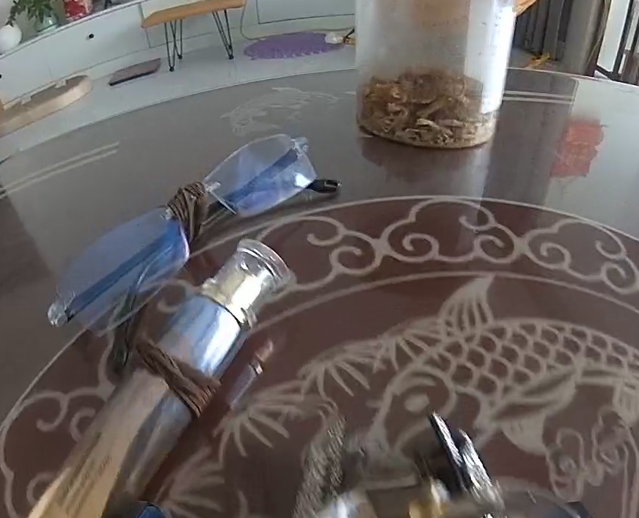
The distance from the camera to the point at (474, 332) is 0.146 m.
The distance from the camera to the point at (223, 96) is 0.321 m.
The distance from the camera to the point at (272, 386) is 0.135 m.
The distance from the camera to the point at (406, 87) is 0.227 m.
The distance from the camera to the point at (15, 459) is 0.120 m.
